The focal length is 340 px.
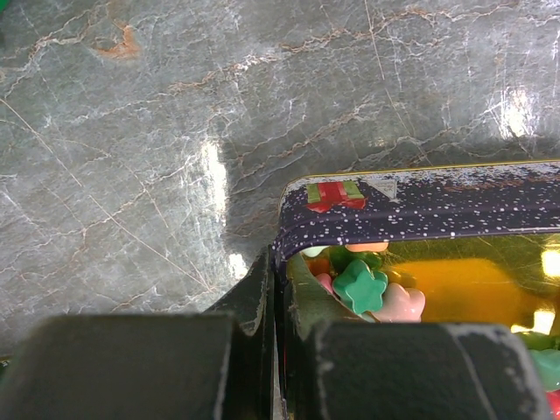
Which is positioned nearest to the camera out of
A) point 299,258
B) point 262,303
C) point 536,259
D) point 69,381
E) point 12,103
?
point 69,381

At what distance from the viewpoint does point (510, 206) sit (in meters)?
0.105

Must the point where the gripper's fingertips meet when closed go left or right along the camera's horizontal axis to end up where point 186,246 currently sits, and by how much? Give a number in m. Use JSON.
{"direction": "left", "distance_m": 0.047}

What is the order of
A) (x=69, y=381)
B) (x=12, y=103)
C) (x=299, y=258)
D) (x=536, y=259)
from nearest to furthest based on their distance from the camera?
1. (x=69, y=381)
2. (x=299, y=258)
3. (x=12, y=103)
4. (x=536, y=259)

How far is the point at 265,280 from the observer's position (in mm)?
102

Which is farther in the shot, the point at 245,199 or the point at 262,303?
the point at 245,199

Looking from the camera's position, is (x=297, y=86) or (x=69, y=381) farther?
(x=297, y=86)

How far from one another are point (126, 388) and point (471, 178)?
131 mm

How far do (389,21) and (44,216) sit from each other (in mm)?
182

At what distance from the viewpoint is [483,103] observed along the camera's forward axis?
15.8cm

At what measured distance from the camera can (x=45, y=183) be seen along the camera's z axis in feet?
0.519

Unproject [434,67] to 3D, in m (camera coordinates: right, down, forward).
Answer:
(0.067, -0.064, 0.152)

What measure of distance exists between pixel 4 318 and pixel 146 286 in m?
0.077

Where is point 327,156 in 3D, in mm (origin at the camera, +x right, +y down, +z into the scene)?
(20, -26, 162)

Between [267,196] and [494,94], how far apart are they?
0.116 m

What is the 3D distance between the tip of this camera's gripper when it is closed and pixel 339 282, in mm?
30

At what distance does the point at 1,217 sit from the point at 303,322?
6.59 inches

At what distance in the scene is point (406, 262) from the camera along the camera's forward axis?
171 millimetres

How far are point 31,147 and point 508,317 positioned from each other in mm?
252

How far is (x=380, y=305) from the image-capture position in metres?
0.157

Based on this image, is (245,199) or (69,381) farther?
(245,199)

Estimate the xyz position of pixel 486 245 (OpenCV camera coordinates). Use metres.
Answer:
(0.101, 0.017, 0.170)

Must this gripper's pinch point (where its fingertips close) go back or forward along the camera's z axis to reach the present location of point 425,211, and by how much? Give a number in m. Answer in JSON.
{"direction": "back", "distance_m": 0.043}

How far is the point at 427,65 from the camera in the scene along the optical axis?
0.152 metres

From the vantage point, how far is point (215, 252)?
0.173 m

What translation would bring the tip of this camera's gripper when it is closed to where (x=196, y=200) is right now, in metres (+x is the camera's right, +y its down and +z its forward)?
(-0.041, -0.024, 0.015)

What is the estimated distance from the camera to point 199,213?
6.55 inches
